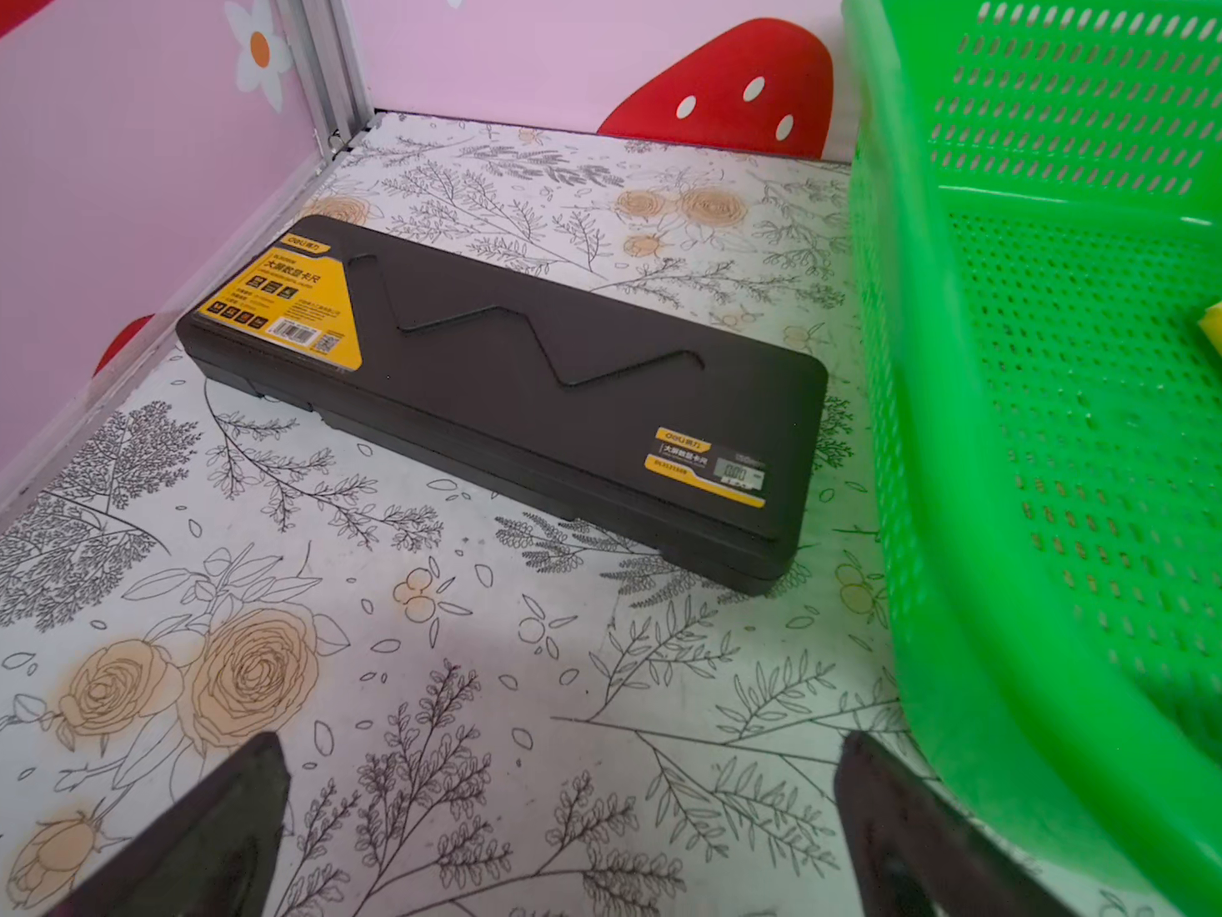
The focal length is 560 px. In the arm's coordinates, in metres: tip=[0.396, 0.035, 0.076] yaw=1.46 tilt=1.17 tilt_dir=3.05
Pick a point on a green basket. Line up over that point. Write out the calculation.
Green basket: pixel (1124, 151)
Going straight down, the gripper lands at: (568, 832)
Error right in the image ≈ 0.287 m
Error up in the image ≈ 0.265 m
Image right, in the arm's axes = (cos(yaw), sin(yaw)) = (cos(1.46), sin(1.46)) = (0.111, 0.994)
Image up, in the arm's axes = (-sin(yaw), cos(yaw)) = (-0.994, 0.111)
Move = error right × image right + error up × image up = 0.287 × (0.111, 0.994) + 0.265 × (-0.994, 0.111) = (-0.232, 0.315) m
Goal = tip + move = (0.396, 0.035) + (-0.232, 0.315) = (0.164, 0.350) m
Length of the move = √((-0.232)² + 0.315²) = 0.391 m
Lined up already (within 0.02 m)? 0.391 ≥ 0.02, so no
